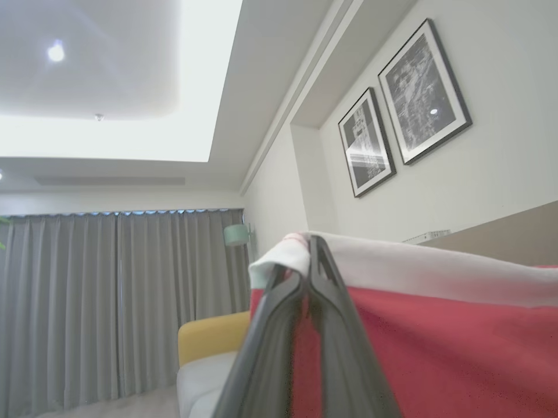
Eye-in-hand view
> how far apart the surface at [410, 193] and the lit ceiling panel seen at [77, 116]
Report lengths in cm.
267.0 cm
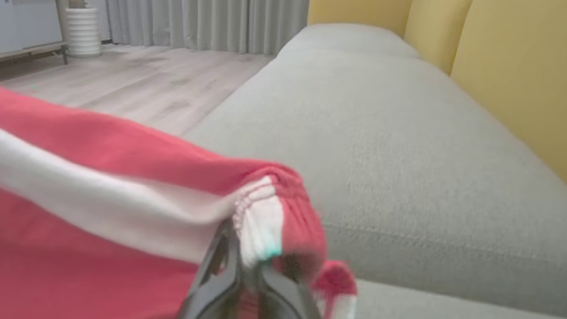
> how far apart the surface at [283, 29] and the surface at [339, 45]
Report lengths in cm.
210.8 cm
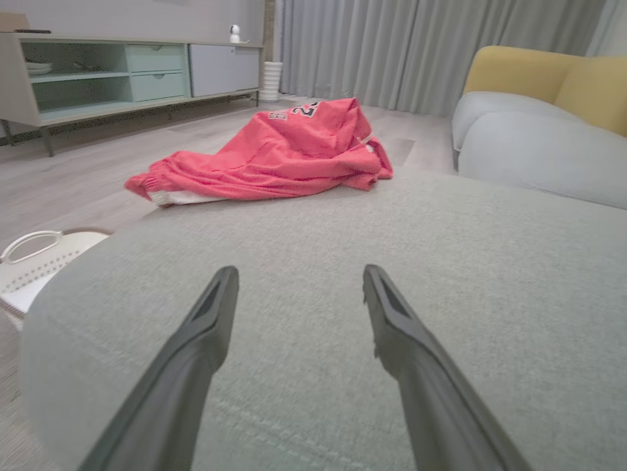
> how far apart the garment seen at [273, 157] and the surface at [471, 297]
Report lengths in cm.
25.4 cm
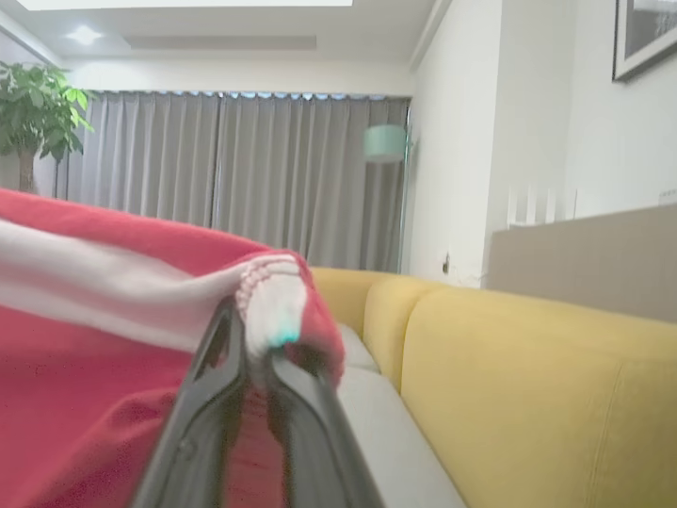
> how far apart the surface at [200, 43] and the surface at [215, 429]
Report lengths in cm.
406.2 cm
